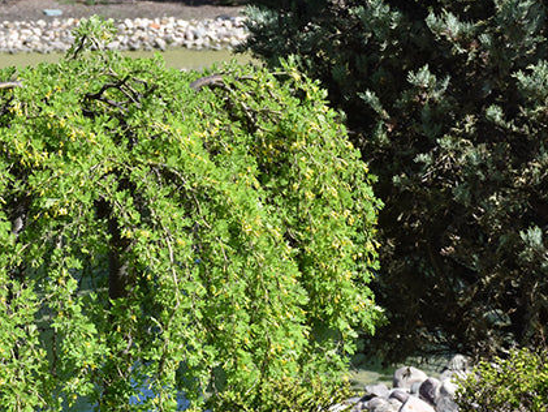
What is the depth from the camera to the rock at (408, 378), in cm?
980.5
